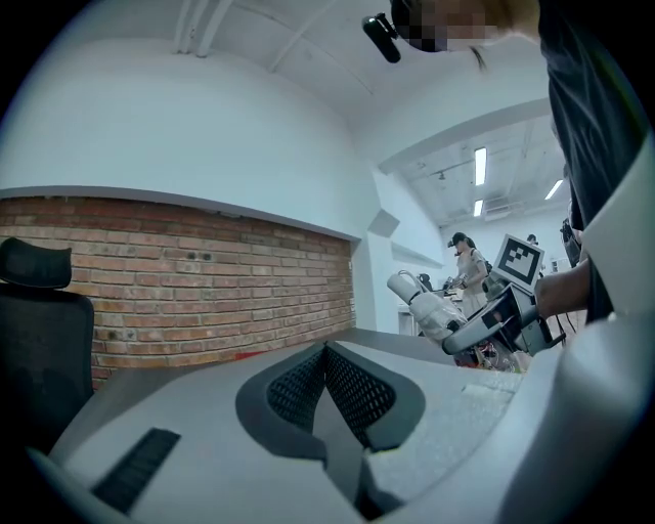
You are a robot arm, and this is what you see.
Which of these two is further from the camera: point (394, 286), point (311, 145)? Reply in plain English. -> Point (311, 145), by depth.
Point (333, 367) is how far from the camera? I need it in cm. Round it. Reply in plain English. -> Its depth is about 9 centimeters.
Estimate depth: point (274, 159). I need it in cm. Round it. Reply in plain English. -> Somewhere near 81 centimeters.
